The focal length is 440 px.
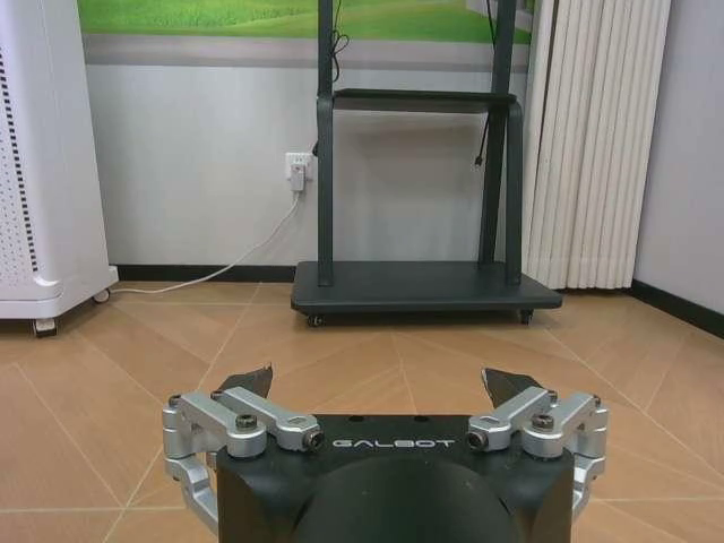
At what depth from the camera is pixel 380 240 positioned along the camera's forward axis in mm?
1497

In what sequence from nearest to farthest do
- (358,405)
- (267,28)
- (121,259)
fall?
1. (358,405)
2. (267,28)
3. (121,259)

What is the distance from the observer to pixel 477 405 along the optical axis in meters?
0.782

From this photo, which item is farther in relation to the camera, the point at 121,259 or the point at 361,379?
the point at 121,259

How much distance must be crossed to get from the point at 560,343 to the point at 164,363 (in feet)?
2.951

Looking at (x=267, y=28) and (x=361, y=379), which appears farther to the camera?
(x=267, y=28)

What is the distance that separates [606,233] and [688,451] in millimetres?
851

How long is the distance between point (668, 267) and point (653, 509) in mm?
982

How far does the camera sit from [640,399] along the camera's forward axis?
0.806 m

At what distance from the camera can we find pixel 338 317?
3.922 feet

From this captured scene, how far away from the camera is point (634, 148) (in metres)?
1.304

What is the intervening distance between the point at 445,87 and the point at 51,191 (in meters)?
1.112

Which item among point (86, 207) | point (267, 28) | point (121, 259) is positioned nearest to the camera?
point (86, 207)

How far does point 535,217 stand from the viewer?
1.348 m

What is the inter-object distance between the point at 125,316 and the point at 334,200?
70.5 centimetres

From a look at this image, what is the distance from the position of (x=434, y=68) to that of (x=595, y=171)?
0.581 m

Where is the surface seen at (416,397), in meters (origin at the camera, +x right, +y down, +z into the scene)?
(0.110, 0.223, 0.804)

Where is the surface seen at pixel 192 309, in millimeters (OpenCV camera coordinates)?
(-460, 96, 1244)

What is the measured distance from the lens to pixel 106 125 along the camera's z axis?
137.2 cm

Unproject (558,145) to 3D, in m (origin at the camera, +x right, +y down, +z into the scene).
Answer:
(0.594, -0.383, 1.294)

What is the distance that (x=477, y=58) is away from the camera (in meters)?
1.368

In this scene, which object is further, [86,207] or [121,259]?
[121,259]

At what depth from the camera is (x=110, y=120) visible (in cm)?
136.8
